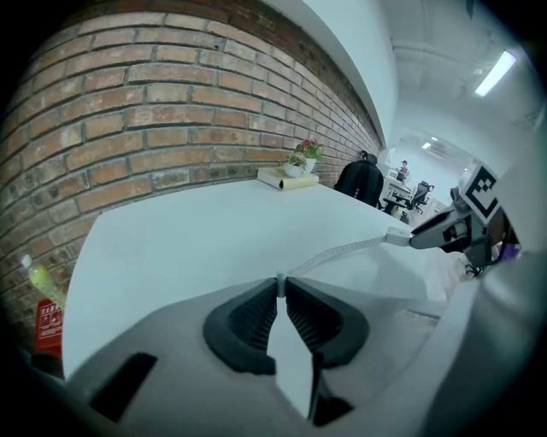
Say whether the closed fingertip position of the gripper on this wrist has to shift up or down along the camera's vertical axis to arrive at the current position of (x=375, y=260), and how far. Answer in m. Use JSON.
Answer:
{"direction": "down", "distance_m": 0.033}

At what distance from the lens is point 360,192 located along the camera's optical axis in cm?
82.8

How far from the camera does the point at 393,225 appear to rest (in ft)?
1.12

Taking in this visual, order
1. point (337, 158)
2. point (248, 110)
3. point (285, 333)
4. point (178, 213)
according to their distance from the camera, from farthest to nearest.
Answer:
1. point (337, 158)
2. point (248, 110)
3. point (178, 213)
4. point (285, 333)

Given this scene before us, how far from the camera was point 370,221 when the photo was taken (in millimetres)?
340

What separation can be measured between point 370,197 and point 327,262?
0.79 m

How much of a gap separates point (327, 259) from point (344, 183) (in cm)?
79.4

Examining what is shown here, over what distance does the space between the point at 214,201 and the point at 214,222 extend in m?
0.09

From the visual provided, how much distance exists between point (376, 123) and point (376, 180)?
109.3 centimetres

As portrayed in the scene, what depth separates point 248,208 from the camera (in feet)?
1.00

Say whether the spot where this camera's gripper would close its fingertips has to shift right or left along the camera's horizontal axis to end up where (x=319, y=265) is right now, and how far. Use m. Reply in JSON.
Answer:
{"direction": "right", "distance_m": 0.057}

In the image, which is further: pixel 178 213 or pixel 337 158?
pixel 337 158

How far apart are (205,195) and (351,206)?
46.7 centimetres

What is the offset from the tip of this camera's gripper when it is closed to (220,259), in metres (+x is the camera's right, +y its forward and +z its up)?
(-0.090, 0.062, -0.010)

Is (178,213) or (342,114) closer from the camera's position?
(178,213)

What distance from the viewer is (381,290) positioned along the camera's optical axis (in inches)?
6.01

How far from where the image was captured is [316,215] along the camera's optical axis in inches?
12.69

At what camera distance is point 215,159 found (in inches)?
14.31

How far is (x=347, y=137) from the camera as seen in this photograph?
91.1 cm

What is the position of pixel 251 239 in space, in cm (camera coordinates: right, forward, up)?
(-4.4, 21.8, -4.0)

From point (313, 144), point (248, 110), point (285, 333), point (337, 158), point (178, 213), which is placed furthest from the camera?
point (337, 158)

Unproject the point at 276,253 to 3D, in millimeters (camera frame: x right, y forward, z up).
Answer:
(-1, 201, -59)

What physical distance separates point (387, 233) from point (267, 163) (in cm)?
47.2

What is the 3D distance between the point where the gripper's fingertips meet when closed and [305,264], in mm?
85

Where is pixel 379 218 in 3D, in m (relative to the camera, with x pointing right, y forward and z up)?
(0.344, 0.371, -0.006)

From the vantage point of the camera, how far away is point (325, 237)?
0.25 meters
